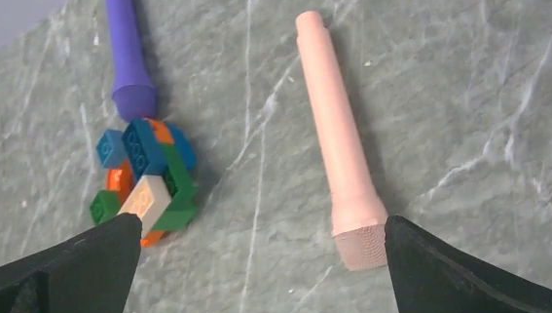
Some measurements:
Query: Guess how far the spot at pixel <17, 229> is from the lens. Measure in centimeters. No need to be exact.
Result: 60cm
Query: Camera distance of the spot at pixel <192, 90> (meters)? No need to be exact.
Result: 0.48m
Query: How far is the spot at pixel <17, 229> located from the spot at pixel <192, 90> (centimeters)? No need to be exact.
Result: 35cm
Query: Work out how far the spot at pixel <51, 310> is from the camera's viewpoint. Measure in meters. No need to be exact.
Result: 0.09m
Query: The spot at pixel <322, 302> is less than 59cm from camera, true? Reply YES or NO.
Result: YES
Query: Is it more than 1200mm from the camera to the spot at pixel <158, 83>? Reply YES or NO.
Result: NO
